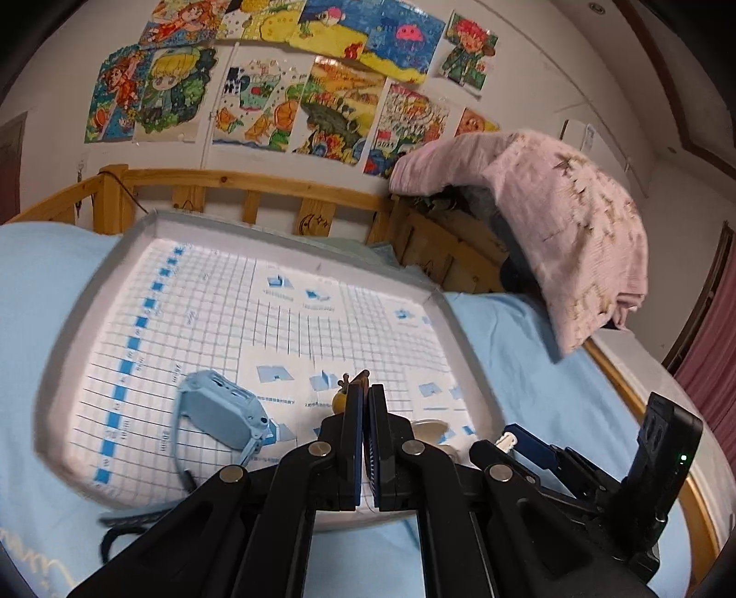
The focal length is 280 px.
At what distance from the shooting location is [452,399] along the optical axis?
0.27 meters

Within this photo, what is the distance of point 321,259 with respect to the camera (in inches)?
11.61

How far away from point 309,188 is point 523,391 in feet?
2.79

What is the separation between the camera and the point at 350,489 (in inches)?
2.71

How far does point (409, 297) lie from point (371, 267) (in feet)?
0.21

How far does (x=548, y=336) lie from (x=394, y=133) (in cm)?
85.3

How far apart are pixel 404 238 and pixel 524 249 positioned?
0.59 metres

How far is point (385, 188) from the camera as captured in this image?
965mm

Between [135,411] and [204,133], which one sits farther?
[204,133]

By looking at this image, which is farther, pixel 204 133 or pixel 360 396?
pixel 204 133

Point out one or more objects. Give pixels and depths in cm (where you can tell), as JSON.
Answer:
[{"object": "yellow bead", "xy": [340, 401]}, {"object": "blue smartwatch", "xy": [221, 409], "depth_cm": 12.8}, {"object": "tray", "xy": [448, 325], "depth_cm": 32.6}, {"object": "pink blanket", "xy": [574, 221], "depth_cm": 34.9}, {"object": "wooden bed rail", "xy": [258, 188], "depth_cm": 79.6}]

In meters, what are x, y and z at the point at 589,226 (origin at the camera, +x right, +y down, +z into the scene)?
(0.358, -0.151, 0.328)

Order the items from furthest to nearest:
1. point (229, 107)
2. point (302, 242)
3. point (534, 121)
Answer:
1. point (534, 121)
2. point (229, 107)
3. point (302, 242)

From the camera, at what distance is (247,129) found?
698mm

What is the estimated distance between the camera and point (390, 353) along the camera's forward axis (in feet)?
0.88

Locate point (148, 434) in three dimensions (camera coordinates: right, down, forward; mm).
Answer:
(-132, 70, 125)

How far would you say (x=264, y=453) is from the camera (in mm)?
156

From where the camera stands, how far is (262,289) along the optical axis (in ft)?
0.81
